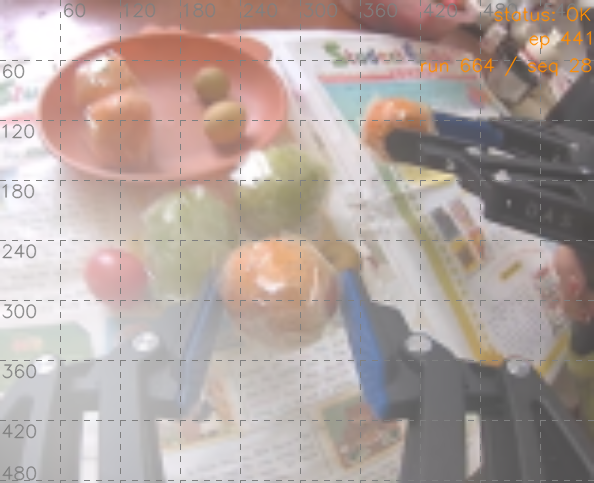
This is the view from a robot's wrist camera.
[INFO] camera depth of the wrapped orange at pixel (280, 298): 99 millimeters
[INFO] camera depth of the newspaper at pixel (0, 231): 136 millimeters
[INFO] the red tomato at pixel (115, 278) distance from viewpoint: 131 millimeters
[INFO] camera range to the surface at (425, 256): 215 millimeters
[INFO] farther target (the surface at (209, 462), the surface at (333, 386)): the surface at (333, 386)
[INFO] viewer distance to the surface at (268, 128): 194 millimeters
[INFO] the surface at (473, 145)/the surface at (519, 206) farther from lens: the surface at (473, 145)
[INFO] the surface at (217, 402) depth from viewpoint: 143 millimeters
